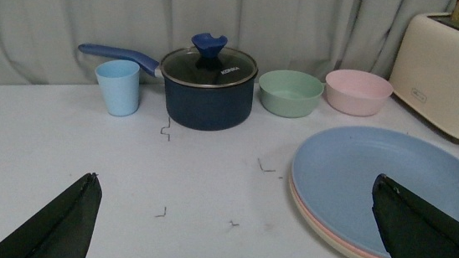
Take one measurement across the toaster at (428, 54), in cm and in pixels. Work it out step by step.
Physical size ≈ 19.4 cm
Opposite edges: (428, 14), (428, 121)
Size in the image = 121 - 14 = 107 px
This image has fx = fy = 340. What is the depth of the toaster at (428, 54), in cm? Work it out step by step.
Distance from the camera = focal length × physical size / size in the image = 340 × 19.4 / 107 = 61.6 cm
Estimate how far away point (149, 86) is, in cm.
72.6
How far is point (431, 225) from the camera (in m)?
0.077
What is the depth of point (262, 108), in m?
0.643
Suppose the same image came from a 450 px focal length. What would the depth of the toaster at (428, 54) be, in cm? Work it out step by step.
Distance from the camera = focal length × physical size / size in the image = 450 × 19.4 / 107 = 81.6 cm
